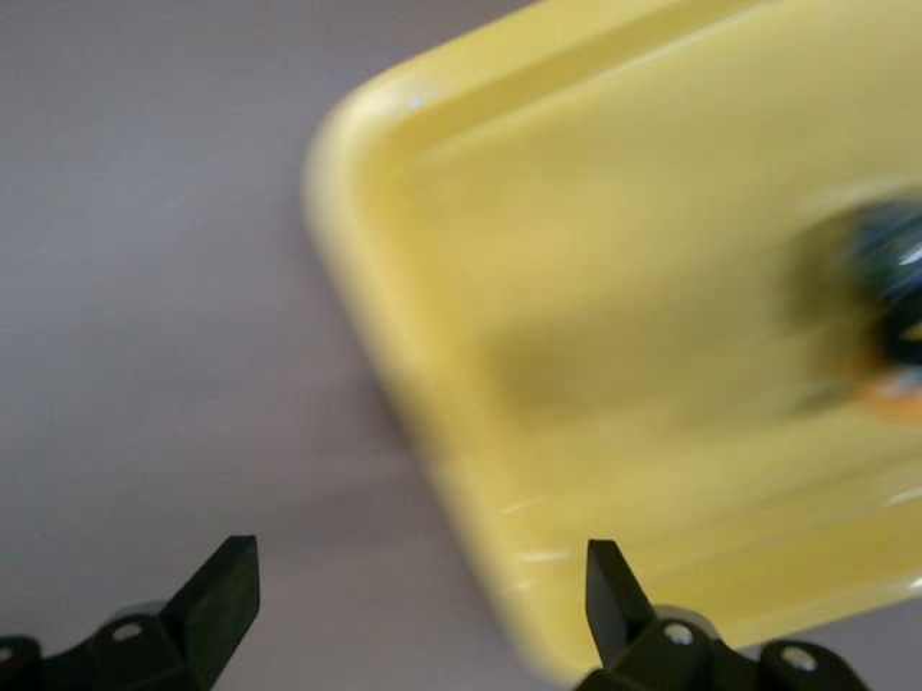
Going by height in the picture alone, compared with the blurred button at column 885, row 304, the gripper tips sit lower.
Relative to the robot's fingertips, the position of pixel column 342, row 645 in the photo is lower.
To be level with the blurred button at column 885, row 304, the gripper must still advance 1.6 in.
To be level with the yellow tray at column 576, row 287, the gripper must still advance 2.4 in.
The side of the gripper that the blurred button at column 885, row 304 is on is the right.
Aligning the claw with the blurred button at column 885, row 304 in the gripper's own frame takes 6.3 in right and 2.8 in up.
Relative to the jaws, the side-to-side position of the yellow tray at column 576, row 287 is 2.2 in right.
